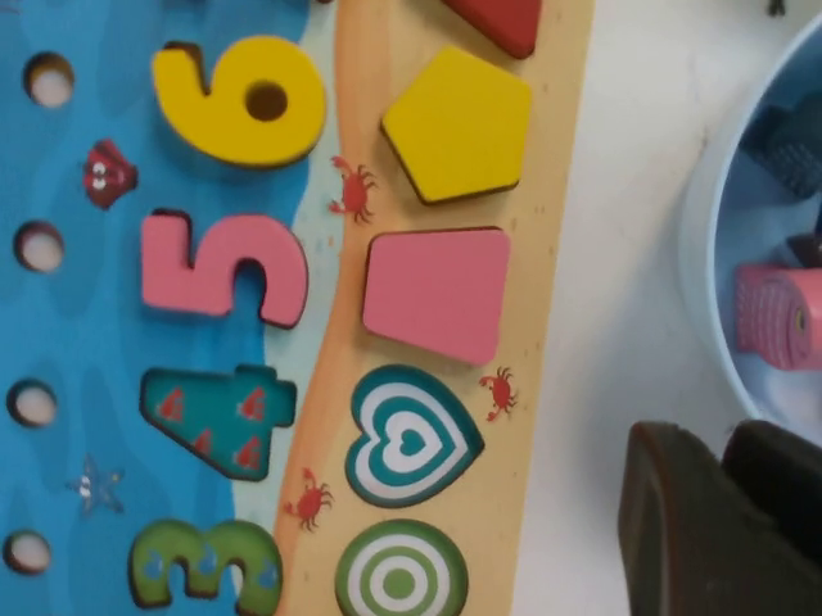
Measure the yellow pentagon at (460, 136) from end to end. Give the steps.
Actual size ~ 3.4 cm
Opposite edges: (415, 187), (515, 76)
Apparent size = sqrt((515 - 415)**2 + (187 - 76)**2) = 149 px
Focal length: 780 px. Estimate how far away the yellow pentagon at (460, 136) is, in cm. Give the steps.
Distance from the camera = focal length * actual size / apparent size = 780 * 3.4 / 149 = 17.8 cm
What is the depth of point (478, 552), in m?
0.205
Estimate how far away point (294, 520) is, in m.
0.201
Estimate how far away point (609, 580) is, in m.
0.210
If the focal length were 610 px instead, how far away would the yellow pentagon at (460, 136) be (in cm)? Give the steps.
Distance from the camera = focal length * actual size / apparent size = 610 * 3.4 / 149 = 13.9 cm
